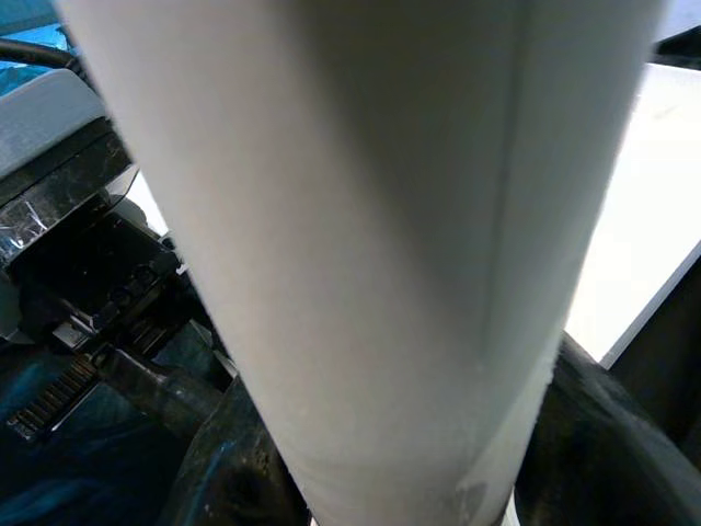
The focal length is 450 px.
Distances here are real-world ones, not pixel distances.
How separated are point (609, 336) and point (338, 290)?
0.22m

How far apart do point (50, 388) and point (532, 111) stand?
13.9 centimetres

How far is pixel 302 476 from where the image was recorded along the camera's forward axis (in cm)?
6.0

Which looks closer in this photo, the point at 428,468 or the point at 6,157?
the point at 428,468

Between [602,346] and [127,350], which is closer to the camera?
[127,350]

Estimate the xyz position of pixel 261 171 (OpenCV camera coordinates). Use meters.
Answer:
(-0.008, -0.007, 0.038)

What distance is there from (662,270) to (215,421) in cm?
27.7

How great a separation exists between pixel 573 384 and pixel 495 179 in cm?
3.7

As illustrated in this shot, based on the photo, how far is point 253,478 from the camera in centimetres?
5.8

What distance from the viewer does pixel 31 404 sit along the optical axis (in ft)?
0.39

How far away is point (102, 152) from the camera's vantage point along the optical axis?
0.09 meters

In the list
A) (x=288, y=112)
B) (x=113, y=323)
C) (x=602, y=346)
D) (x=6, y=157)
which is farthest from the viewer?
(x=602, y=346)

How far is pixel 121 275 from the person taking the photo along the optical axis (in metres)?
0.12

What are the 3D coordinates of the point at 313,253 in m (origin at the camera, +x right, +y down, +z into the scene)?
(-0.004, 0.000, 0.042)

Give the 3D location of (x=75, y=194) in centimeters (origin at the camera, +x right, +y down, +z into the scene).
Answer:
(-5.5, -1.2, 8.7)

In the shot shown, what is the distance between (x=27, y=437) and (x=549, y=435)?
130 millimetres

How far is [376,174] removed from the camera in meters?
0.04

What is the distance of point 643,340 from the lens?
221 mm

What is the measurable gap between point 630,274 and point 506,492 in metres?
0.23

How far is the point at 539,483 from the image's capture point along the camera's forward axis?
0.06 m

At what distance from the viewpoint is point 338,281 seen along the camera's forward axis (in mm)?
44

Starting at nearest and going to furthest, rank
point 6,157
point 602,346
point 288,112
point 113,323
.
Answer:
point 288,112, point 6,157, point 113,323, point 602,346

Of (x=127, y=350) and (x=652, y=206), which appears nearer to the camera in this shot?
(x=127, y=350)
